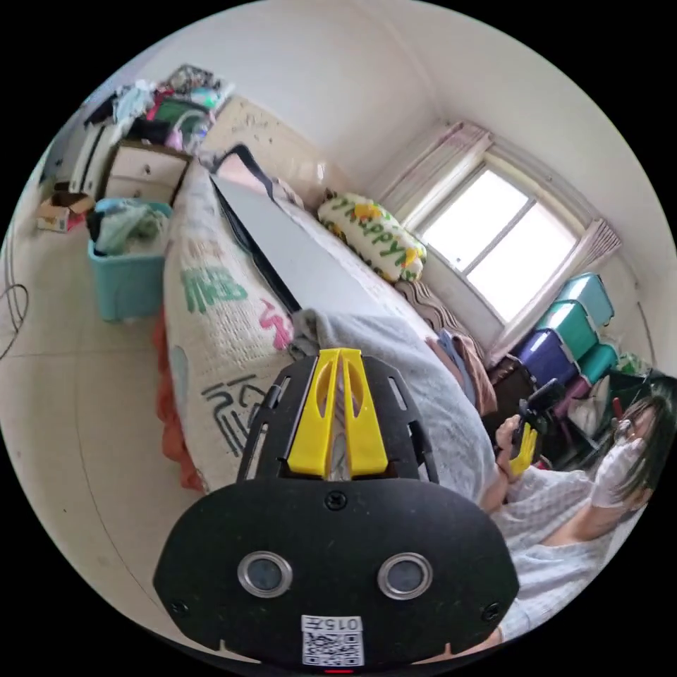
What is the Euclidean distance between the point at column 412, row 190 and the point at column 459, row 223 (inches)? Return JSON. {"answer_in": 31.2}
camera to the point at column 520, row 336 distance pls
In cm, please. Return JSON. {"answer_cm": 152.0}
